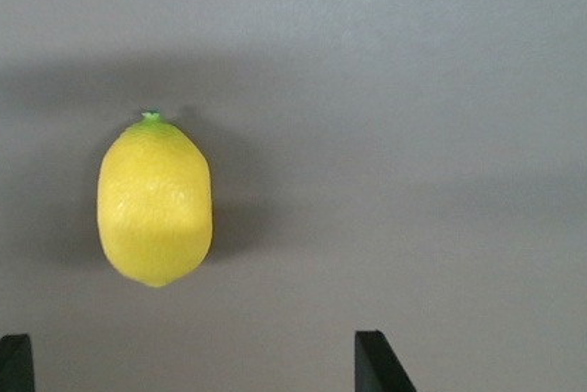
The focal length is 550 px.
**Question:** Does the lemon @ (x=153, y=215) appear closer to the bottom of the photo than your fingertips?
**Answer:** No.

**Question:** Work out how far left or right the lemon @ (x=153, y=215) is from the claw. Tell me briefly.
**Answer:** Something like 0.026 metres to the left.

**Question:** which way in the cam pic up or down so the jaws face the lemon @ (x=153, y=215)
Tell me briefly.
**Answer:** Up, in its own frame.

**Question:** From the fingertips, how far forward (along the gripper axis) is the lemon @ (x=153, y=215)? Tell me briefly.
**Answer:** I'd say 0.104 metres.

